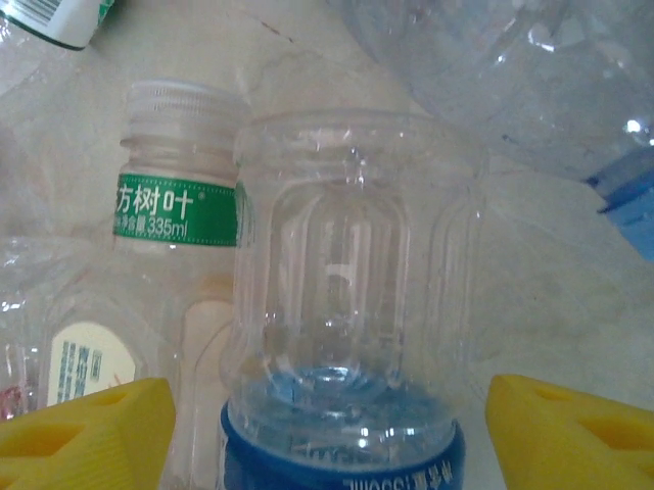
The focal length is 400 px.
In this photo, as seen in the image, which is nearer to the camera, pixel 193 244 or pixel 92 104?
pixel 193 244

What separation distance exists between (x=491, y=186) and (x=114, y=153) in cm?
16.3

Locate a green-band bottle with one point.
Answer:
[182, 204]

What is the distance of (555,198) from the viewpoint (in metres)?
0.118

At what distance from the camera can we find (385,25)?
13.8 centimetres

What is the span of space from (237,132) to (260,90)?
39mm

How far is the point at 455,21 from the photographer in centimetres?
12.9

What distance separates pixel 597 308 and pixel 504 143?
0.055 m

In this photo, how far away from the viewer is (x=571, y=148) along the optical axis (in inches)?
4.57

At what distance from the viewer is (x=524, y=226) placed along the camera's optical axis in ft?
0.395

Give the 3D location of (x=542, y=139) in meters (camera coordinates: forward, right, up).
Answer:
(0.119, 0.066, 0.032)

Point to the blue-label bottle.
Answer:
[346,337]

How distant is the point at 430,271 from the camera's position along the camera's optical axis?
13.1cm

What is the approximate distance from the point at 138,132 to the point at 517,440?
0.125 m

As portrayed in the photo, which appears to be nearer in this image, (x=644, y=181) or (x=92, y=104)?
(x=644, y=181)

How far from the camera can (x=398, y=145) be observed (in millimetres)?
135

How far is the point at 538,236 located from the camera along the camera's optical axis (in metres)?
0.119

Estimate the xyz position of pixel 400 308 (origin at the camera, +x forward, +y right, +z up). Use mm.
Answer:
(134, 26, -21)

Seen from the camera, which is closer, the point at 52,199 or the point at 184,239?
the point at 184,239
